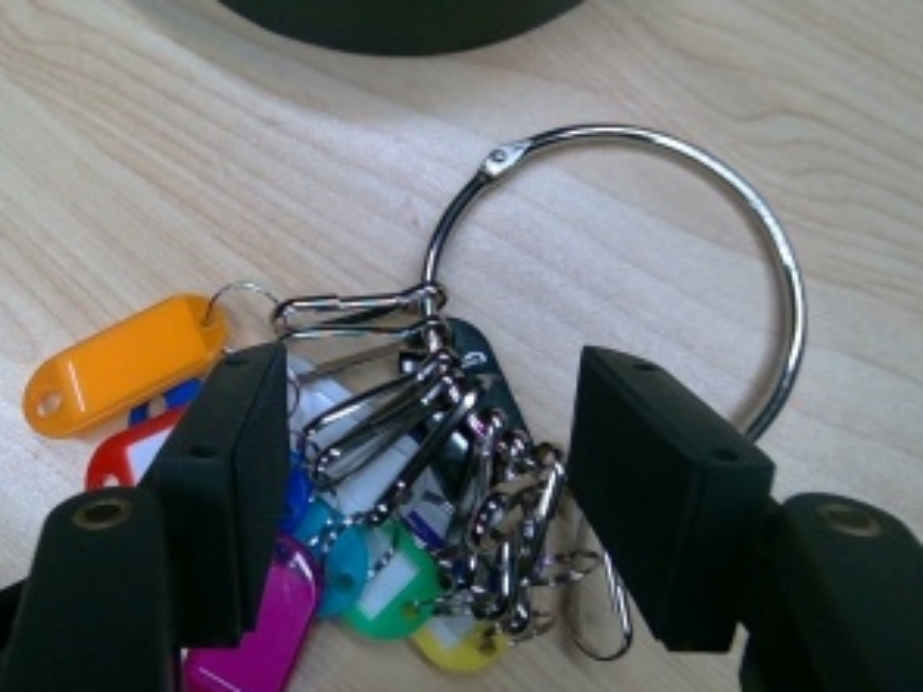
The scene depth at the orange tag at (160,350) is 0.146 metres.
Taking its longest dimension, the orange tag at (160,350) measures about 0.047 metres.
